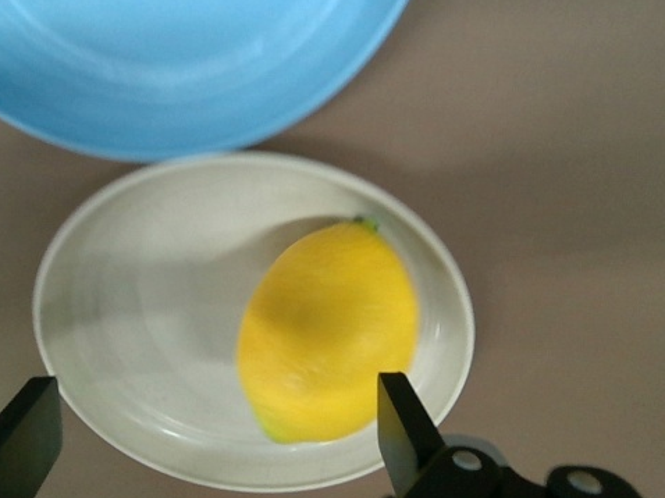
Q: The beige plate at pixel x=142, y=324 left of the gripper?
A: yes
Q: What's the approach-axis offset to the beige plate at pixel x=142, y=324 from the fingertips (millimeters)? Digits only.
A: 91
